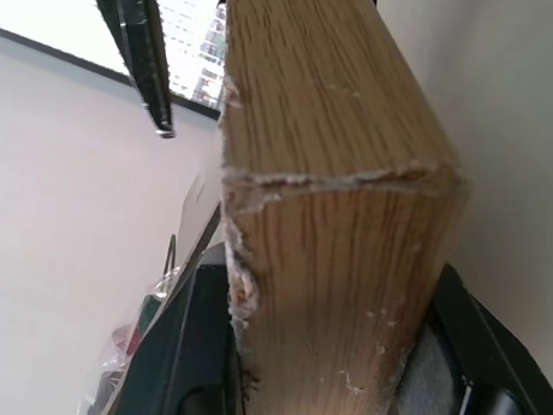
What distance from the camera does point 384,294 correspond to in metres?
0.06

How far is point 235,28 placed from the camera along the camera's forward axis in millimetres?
80

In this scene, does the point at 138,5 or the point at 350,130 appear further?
the point at 138,5

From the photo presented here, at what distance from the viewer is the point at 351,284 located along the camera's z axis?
2.44 inches

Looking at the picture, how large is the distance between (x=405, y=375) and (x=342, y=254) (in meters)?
0.04

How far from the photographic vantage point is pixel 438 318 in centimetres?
7.0

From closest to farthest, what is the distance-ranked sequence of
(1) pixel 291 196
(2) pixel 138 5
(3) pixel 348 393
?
(1) pixel 291 196
(3) pixel 348 393
(2) pixel 138 5

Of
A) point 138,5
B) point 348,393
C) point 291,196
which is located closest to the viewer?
point 291,196

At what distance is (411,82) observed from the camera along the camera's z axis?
70 millimetres

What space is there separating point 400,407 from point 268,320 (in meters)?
0.04

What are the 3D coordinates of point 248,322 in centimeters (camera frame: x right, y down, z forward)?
(-0.4, 1.6, 6.3)

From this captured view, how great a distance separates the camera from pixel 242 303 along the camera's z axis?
2.42 inches

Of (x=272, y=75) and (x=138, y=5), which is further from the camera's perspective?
(x=138, y=5)

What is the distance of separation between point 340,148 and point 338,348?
1.17 inches

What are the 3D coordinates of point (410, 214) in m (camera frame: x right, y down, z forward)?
(0.016, 0.001, 0.058)

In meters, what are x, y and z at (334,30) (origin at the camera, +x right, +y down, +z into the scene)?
(0.010, -0.030, 0.081)

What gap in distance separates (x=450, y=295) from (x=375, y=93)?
1.30 inches

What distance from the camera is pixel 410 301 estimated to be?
0.07 meters

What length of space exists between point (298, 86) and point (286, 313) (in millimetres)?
33

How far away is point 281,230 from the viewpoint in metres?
0.06

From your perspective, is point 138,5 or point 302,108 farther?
point 138,5

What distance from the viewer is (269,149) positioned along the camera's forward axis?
0.197ft
